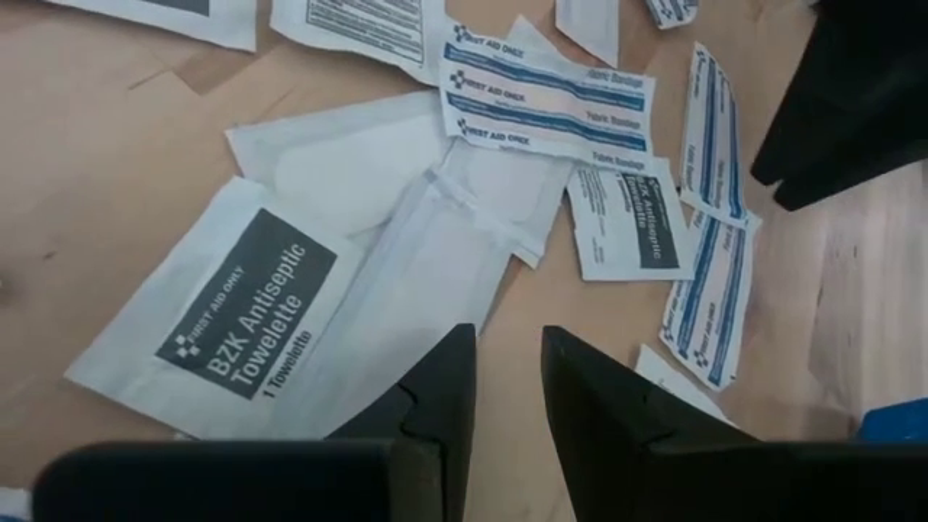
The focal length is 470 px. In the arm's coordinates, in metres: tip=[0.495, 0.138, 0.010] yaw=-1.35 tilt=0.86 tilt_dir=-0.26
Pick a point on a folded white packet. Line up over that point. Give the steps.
Folded white packet: at (434, 254)
Where the gripper would land: (470, 354)
Error right in the image: about -0.012 m
Error up in the image: about 0.026 m
Image right, in the arm's axes = (cos(yaw), sin(yaw)) = (cos(-1.35), sin(-1.35)) = (0.219, -0.976)
Image up, in the arm's axes = (-sin(yaw), cos(yaw)) = (0.976, 0.219)
Move = error right * image right + error up * image up = -0.012 * (0.219, -0.976) + 0.026 * (0.976, 0.219) = (0.023, 0.017) m
Target = tip + move = (0.495, 0.138) + (0.023, 0.017) = (0.518, 0.155) m
Distance to move = sqrt(0.023^2 + 0.017^2) = 0.029 m
Lined up before moving (within 0.02 m)? 0.029 >= 0.02, so no
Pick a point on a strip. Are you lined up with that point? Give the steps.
Strip: at (548, 96)
Where the gripper would land: (470, 354)
Error right in the image: about 0.028 m
Error up in the image: about 0.092 m
Image right, in the arm's axes = (cos(yaw), sin(yaw)) = (cos(-1.35), sin(-1.35)) = (0.219, -0.976)
Image up, in the arm's axes = (-sin(yaw), cos(yaw)) = (0.976, 0.219)
Move = error right * image right + error up * image up = 0.028 * (0.219, -0.976) + 0.092 * (0.976, 0.219) = (0.096, -0.007) m
Target = tip + move = (0.495, 0.138) + (0.096, -0.007) = (0.591, 0.131) m
Distance to move = sqrt(0.096^2 + (-0.007)^2) = 0.096 m
Lined up (within 0.02 m)? 0.096 >= 0.02, so no
